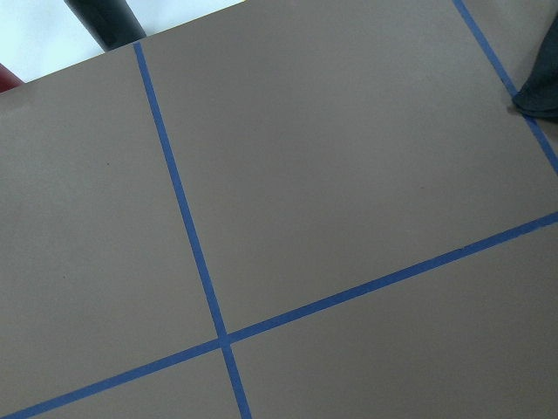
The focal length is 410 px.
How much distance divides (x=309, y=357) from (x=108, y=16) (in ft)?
1.706

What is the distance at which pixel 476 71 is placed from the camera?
0.477 m

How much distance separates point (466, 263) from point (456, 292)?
1.29 inches

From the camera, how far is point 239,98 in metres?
0.499

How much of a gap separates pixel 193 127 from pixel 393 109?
239 mm

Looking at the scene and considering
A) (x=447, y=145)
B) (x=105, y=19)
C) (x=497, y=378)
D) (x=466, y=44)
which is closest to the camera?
(x=497, y=378)

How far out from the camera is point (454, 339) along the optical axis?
1.328 ft

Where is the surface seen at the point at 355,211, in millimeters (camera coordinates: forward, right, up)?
(449, 84, 0)

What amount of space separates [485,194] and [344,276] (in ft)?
0.580

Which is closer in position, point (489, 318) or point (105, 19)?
point (489, 318)

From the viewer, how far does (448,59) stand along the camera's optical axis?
485 mm

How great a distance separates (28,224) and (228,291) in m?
0.259

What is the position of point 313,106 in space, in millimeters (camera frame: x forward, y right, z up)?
(487, 41, 127)

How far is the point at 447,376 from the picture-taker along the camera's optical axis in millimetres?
397

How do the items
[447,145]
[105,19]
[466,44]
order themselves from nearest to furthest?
[447,145], [466,44], [105,19]

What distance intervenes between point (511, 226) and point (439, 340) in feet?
0.469

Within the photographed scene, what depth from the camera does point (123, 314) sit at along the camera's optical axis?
444 mm

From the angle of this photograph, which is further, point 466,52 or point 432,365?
point 466,52

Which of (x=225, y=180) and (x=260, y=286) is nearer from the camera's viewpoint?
(x=260, y=286)

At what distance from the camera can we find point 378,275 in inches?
16.86

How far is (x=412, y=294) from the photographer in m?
0.420

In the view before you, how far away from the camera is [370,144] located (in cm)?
46.7

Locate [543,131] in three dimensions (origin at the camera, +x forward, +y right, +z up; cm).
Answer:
(45.1, 29.5, 9.0)
